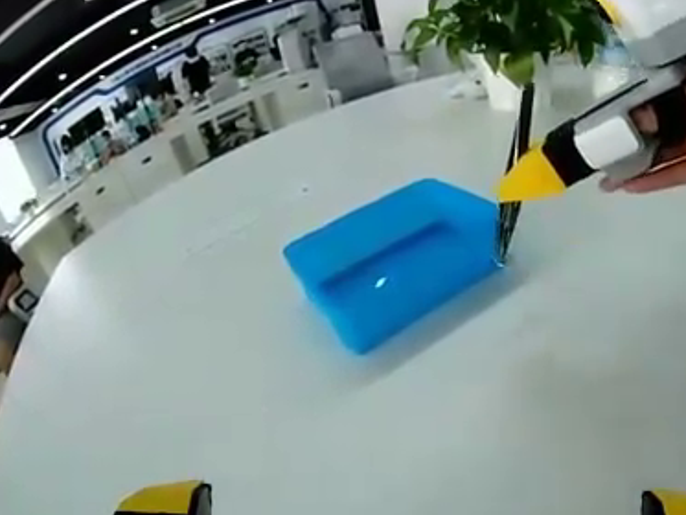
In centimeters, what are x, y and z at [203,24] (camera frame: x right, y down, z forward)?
(-221.2, -337.0, 467.3)

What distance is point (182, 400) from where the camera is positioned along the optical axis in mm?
318

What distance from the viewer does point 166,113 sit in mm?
4619

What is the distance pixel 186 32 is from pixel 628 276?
19.968 ft

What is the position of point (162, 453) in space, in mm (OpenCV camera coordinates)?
(-163, 156, 275)

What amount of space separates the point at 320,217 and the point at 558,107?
54.0 centimetres

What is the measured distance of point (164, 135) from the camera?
232.4cm

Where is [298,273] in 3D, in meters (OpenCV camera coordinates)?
(-0.037, 0.013, 0.325)

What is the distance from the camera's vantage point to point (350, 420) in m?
0.248

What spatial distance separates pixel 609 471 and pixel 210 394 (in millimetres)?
309

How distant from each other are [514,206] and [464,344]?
0.353 ft

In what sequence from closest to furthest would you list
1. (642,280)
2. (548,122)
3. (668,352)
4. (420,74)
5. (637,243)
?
1. (668,352)
2. (642,280)
3. (637,243)
4. (548,122)
5. (420,74)

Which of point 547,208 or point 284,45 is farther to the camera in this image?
point 284,45

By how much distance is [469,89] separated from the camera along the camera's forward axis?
32.56 inches

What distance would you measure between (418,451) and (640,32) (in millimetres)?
264

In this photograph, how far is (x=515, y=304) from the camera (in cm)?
28.3

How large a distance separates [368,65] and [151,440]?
257.2cm

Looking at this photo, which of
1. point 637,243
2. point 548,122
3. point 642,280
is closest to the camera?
point 642,280

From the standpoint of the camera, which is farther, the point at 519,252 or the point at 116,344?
the point at 116,344

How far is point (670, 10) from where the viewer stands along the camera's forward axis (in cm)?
10.1

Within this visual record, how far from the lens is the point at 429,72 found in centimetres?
237.6

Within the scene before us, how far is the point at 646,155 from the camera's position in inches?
5.90

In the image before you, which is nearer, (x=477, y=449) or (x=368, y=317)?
(x=477, y=449)
